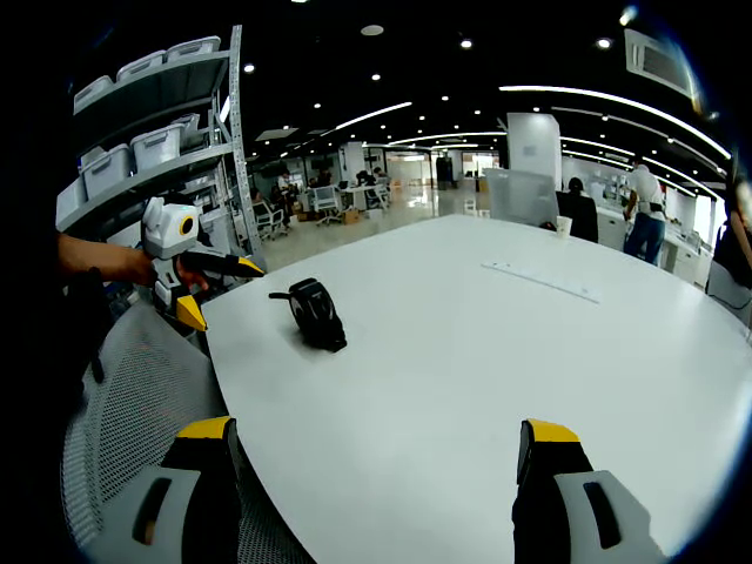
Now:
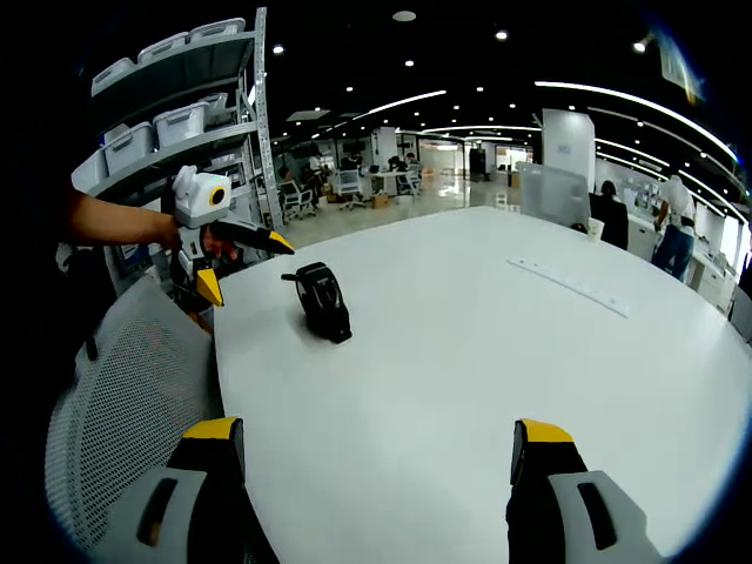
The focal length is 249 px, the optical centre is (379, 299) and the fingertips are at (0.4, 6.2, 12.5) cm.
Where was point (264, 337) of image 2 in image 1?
[262, 352]
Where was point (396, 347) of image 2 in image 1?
[390, 351]
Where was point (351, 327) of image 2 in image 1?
[346, 336]
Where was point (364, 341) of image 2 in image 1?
[359, 348]
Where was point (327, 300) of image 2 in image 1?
[322, 312]
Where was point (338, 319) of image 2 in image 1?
[333, 329]
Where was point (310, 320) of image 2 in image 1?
[306, 332]
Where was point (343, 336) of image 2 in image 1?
[339, 345]
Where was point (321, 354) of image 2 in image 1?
[319, 364]
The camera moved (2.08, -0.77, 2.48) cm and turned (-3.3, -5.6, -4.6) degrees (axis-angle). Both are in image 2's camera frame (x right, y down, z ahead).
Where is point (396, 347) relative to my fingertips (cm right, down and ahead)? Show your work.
In image 1: (390, 351)
Lens distortion: small
Corrected for the turn = (390, 351) rotated by (3.3, 5.6, 4.6) degrees = (411, 338)
Parallax in x = 411 - 396 = 15 px
Pixels from centre = 411 - 379 = 32 px
Depth = (focal length · move right - pixels from centre · move ahead) / parallax = (249 · 2.08 - 32 · 2.48) / 15 = (517.92 - 79.36) / 15 = 438.56 / 15 = 29.2 cm
Right of the camera = (x - centre x) · depth / focal length = (396 - 379) · 29.2 / 249 = 2.0 cm
Down from the camera = (y - centre y) · depth / focal length = (347 - 299) · 29.2 / 249 = 5.6 cm
Offset = (right, down, depth) - fingertips = (2.0, 5.6, 29.2) - (0.4, 6.2, 12.5) = (1.6, -0.6, 16.7) cm
Between the fingers? no
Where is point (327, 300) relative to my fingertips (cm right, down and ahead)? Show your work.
In image 1: (322, 312)
Lens distortion: small
Corrected for the turn = (322, 312) rotated by (3.3, 5.6, 4.6) degrees = (347, 294)
Parallax in x = 347 - 327 = 20 px
Pixels from centre = 347 - 379 = -32 px
Depth = (focal length · move right - pixels from centre · move ahead) / parallax = (249 · 2.08 - (-32) · 2.48) / 20 = (517.92 - (-79.36)) / 20 = 597.28 / 20 = 29.9 cm
Right of the camera ≈ -6.4 cm
Down from the camera ≈ 0.0 cm
Offset = (right, down, depth) - fingertips = (-6.4, 0.0, 29.9) - (0.4, 6.2, 12.5) = (-6.8, -6.2, 17.4) cm
Between the fingers? no
